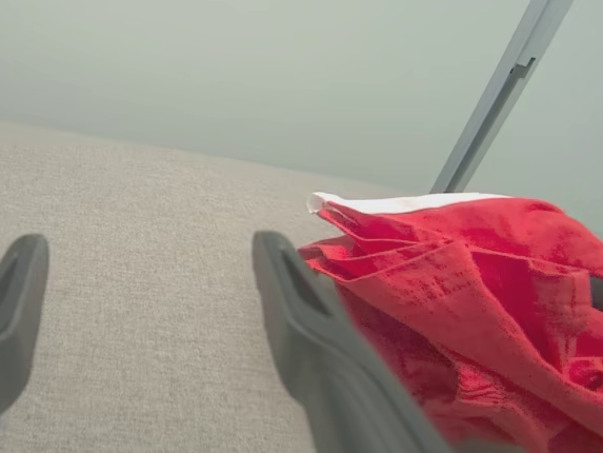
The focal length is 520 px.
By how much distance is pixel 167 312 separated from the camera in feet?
0.93

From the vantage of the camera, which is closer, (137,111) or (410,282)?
(410,282)

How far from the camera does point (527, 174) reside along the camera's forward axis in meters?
1.05

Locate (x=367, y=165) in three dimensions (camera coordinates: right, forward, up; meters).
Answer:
(0.109, 0.938, 0.103)

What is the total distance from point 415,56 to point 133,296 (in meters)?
0.70

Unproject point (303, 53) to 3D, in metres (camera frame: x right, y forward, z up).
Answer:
(0.003, 0.798, 0.261)

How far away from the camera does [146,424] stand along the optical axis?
0.734ft

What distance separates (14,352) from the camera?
0.07 m

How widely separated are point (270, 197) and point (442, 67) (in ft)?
1.76

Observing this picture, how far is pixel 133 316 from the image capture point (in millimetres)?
270

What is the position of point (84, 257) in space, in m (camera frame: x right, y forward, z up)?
(-0.129, 0.294, -0.020)

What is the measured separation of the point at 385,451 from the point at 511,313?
22.3 cm

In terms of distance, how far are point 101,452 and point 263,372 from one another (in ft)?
0.32

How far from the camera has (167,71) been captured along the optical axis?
74.6cm

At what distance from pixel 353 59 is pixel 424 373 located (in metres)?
0.65

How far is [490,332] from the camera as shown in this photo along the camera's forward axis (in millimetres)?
248

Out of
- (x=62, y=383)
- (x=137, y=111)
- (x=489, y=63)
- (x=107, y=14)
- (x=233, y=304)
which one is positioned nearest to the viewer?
(x=62, y=383)

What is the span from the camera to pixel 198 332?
11.02 inches

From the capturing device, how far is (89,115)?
74.4 centimetres

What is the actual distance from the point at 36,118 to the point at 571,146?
91.7cm

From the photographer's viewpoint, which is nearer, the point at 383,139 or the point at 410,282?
the point at 410,282

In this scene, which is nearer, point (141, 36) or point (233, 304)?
point (233, 304)

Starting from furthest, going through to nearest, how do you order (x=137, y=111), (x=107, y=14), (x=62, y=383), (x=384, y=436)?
(x=137, y=111), (x=107, y=14), (x=62, y=383), (x=384, y=436)
